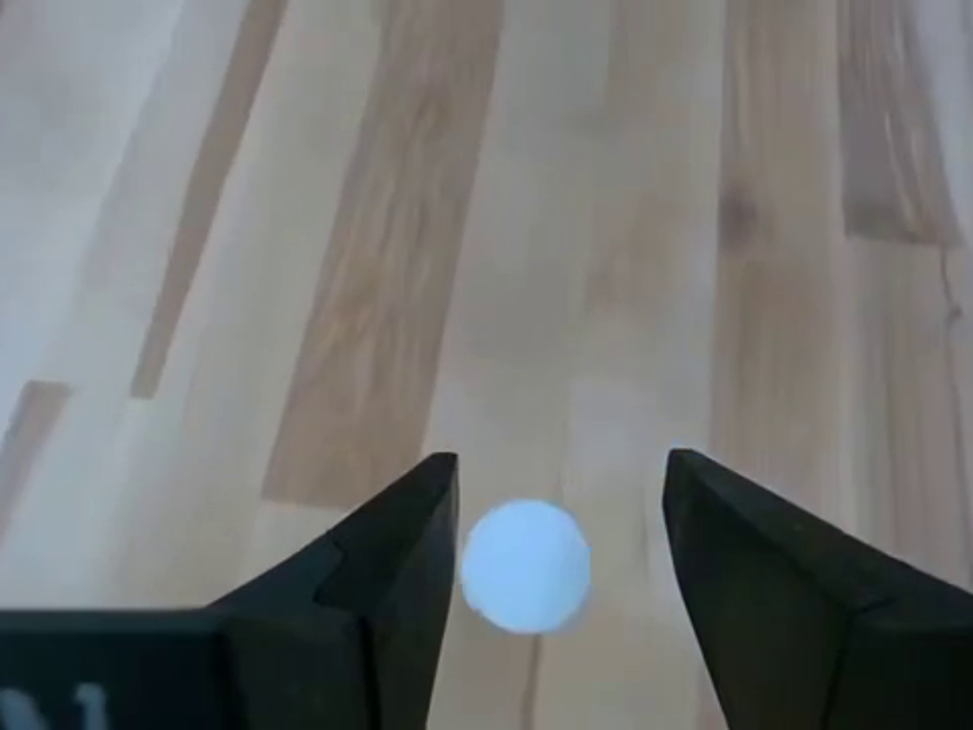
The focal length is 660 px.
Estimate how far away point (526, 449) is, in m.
0.204
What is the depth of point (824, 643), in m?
0.062
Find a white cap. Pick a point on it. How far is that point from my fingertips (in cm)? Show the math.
Where the fingertips would meet: pixel (567, 479), depth ~ 10.9 cm
White cap: pixel (526, 564), depth ~ 13.3 cm
Ahead = object depth - fingertip depth = 13.3 - 10.9 = 2.4 cm
Right of the fingertips ~ -0.6 cm
Down from the fingertips ~ 2.1 cm
Straight-line distance = sqrt(ahead**2 + right**2 + down**2) = sqrt(2.4**2 + (-0.6)**2 + 2.1**2) = 3.2 cm
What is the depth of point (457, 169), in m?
0.240
